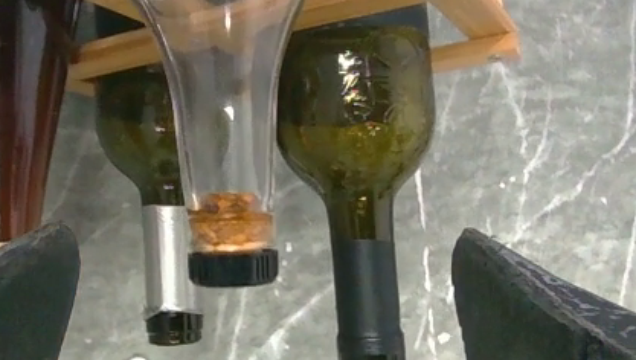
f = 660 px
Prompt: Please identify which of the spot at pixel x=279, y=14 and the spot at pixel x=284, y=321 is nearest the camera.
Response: The spot at pixel x=279, y=14

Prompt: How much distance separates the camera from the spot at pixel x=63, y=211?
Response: Roughly 396mm

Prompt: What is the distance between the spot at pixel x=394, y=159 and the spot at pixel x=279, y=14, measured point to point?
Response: Roughly 99mm

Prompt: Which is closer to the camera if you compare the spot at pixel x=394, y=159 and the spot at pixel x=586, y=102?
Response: The spot at pixel x=394, y=159

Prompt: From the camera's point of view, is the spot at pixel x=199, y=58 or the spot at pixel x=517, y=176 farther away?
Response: The spot at pixel x=517, y=176

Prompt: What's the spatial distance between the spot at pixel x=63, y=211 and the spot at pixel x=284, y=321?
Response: Roughly 156mm

